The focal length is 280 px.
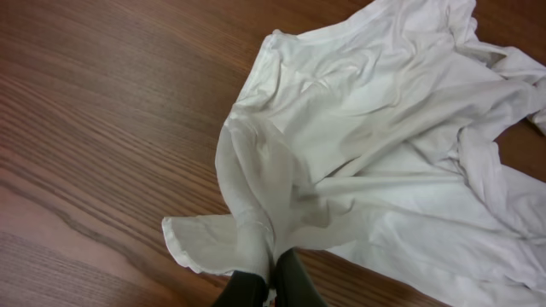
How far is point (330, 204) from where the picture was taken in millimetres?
333

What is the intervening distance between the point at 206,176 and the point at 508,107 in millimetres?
397

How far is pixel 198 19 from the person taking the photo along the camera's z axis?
33.4 centimetres

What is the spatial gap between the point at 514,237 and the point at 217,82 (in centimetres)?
43.0

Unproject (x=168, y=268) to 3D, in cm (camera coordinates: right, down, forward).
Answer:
(-11.8, 12.7, 30.7)

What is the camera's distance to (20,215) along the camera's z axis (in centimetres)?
29.5

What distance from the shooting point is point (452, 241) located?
0.346 meters

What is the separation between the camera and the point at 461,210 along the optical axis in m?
0.351

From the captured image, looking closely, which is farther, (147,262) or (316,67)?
(316,67)

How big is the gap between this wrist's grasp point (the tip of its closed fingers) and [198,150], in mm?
245

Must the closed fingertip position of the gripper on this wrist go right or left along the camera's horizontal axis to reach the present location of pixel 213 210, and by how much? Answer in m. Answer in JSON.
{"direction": "left", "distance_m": 0.068}

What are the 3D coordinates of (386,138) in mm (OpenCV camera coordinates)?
(137, -19, 337)

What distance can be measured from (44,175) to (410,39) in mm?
466

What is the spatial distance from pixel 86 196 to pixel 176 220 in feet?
0.333

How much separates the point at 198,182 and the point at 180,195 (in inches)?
0.96

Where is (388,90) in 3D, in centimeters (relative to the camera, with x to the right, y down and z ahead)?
(14.5, -8.0, 35.0)

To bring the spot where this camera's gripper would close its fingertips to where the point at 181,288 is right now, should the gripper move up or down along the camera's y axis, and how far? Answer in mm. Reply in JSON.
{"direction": "down", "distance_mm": 117}

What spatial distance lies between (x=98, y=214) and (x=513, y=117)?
52.8 cm

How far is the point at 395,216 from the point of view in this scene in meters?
0.337

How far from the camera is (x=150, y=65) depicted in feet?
1.060

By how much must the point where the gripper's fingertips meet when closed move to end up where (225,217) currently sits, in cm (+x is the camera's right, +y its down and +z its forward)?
(-5.4, 3.9, 22.2)

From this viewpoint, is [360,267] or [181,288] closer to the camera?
[181,288]

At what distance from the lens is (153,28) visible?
32.7cm

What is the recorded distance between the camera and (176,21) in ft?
1.085
